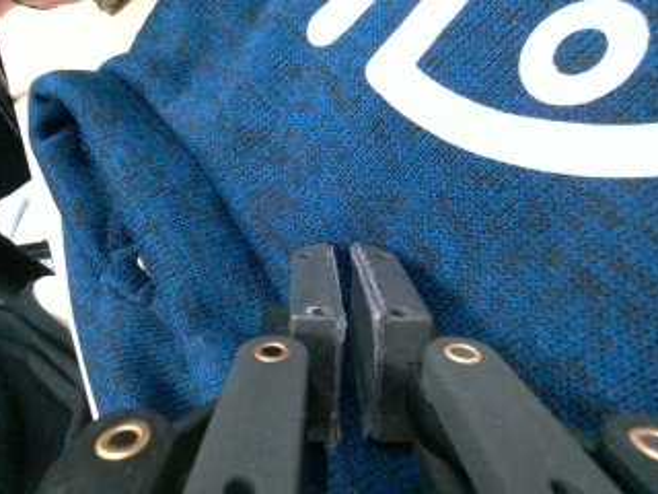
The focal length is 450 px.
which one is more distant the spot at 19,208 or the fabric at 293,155 the spot at 19,208
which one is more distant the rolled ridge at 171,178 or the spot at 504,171 the rolled ridge at 171,178
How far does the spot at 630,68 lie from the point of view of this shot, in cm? 8.8 centimeters
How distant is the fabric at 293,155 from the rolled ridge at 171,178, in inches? 1.6 inches
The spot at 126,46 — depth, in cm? 24.2 centimeters
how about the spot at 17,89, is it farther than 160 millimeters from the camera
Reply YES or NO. YES
